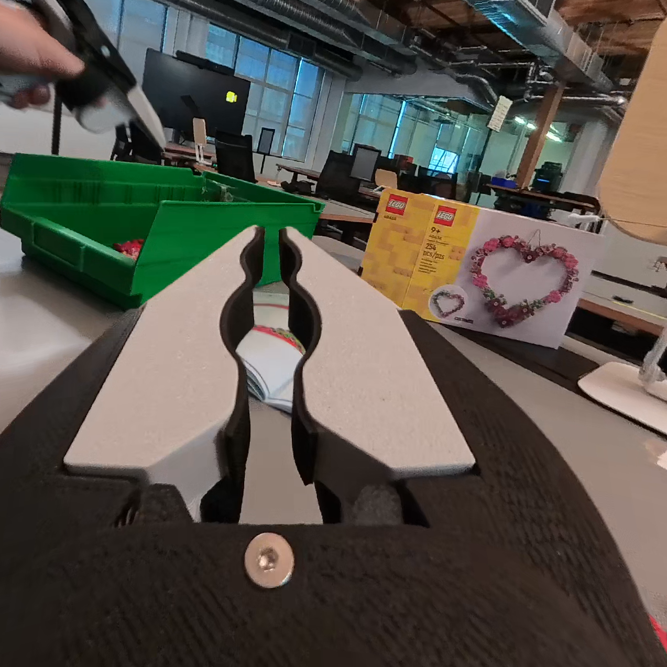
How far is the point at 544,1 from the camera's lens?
12.210 feet

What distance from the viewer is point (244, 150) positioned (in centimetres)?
225.4

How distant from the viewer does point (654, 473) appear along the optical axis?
0.34 m

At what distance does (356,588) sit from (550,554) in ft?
0.09

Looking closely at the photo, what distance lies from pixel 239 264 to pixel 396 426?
5.8cm

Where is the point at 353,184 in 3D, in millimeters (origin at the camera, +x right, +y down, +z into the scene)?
(180, -1593, 4288)

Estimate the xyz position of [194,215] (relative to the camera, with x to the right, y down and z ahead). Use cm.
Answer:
(-11.6, -9.9, 32.2)

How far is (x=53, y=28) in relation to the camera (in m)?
0.27

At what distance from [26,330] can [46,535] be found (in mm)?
282

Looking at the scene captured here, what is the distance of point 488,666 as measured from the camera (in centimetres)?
5.1

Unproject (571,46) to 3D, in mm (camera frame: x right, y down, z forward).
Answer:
(2654, -3299, 4752)

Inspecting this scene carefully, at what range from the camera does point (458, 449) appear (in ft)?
0.24

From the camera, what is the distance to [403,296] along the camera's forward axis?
1.678 ft

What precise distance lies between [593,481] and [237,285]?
0.30 metres

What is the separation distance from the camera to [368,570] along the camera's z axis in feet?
0.18

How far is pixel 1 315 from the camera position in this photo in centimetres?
28.1
